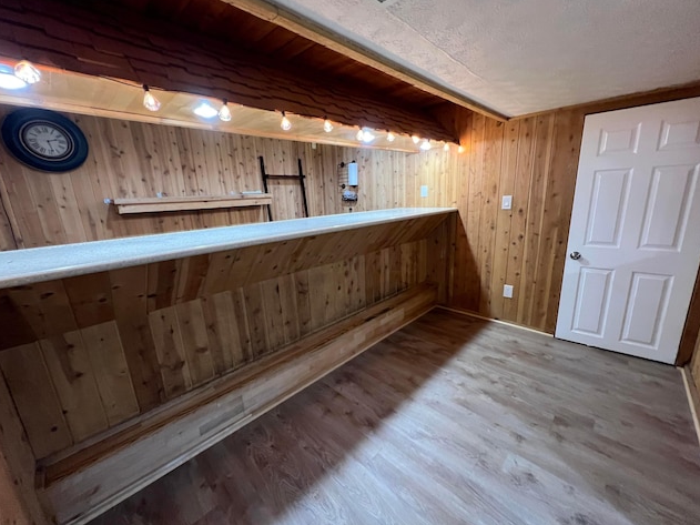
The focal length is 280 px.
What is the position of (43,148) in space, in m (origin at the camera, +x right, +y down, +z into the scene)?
(-2.84, -1.06, 2.61)

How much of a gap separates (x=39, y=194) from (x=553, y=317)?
4.91 m

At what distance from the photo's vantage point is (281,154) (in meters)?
4.39

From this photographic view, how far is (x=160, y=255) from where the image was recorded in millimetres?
1077

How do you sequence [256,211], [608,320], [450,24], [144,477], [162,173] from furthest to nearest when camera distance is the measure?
[256,211] → [162,173] → [608,320] → [144,477] → [450,24]

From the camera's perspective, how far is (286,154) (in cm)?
446

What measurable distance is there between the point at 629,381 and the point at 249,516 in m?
2.58

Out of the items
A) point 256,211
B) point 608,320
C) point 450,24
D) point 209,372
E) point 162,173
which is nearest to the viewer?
point 450,24

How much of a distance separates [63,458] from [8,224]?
2.47 m

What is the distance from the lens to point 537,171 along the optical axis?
2495 mm

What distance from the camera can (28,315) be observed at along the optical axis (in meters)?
1.05

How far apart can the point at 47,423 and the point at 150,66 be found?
64.5 inches

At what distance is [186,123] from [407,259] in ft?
7.75

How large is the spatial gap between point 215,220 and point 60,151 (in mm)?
1536

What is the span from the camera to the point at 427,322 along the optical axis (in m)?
3.05

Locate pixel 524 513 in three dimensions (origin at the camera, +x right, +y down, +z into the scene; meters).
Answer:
(0.75, 1.09, 1.22)

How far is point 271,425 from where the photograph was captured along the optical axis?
1756mm

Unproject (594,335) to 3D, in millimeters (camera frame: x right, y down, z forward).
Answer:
(2093, 627, 2424)

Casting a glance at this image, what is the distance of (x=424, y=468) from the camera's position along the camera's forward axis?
1441mm

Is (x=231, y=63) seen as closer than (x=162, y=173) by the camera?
Yes

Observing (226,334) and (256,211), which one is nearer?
(226,334)

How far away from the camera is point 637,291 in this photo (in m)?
2.19

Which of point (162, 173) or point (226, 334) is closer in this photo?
point (226, 334)
